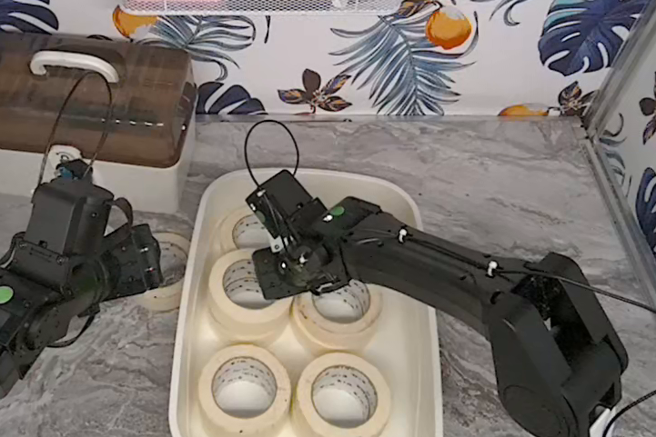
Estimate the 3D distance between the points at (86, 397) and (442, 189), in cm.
65.5
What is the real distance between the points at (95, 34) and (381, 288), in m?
0.709
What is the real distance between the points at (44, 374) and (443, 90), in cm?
82.6
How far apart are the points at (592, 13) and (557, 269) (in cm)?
71.1
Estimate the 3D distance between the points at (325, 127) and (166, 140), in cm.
37.8
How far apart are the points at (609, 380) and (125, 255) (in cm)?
44.2
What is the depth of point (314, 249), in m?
0.695
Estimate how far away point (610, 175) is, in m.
1.216
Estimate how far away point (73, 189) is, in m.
0.584
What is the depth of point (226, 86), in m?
1.219
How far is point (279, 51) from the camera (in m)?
1.156
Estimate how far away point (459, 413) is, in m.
0.896
